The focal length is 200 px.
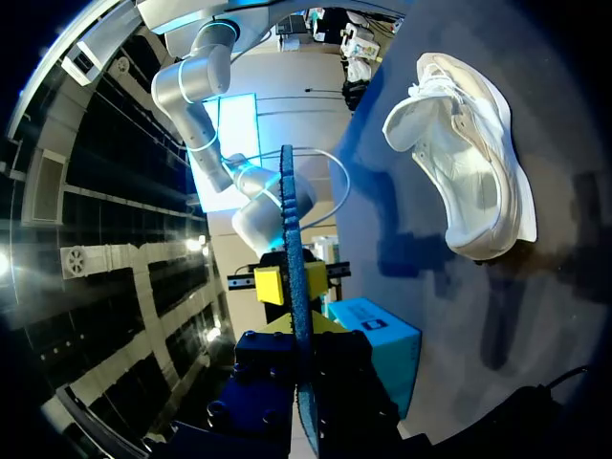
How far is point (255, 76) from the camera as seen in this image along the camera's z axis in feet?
6.38

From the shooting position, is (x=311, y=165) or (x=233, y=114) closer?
(x=233, y=114)

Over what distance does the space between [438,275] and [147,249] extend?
177.92 inches

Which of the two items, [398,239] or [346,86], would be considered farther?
[346,86]

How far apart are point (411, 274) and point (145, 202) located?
14.875ft

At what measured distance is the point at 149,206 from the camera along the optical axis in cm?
330.3

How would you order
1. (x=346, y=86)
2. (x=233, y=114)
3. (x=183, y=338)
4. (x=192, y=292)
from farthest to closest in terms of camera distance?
(x=192, y=292), (x=183, y=338), (x=346, y=86), (x=233, y=114)

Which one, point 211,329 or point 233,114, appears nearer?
point 233,114

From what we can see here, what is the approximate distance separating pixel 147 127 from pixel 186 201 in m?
2.21

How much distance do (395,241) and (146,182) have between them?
4580mm

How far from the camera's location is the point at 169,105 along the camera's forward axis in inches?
12.42

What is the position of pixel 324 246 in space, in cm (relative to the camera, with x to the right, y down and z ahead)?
(18.8, 11.0, 185.2)

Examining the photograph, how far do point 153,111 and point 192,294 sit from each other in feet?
15.09

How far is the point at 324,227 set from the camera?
7.526 feet

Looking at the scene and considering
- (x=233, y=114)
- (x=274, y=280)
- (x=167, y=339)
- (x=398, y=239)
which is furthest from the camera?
(x=167, y=339)

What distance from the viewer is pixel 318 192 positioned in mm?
2240

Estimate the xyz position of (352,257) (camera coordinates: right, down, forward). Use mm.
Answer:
(196, 95, 805)

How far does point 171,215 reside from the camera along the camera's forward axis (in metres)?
4.02

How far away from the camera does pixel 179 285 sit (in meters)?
4.07

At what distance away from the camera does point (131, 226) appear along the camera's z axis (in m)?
2.81

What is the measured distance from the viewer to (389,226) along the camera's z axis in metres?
0.48

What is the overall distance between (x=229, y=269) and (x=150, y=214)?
266.6 cm

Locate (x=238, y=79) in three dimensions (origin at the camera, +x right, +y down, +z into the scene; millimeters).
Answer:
(-836, -1970, 1924)
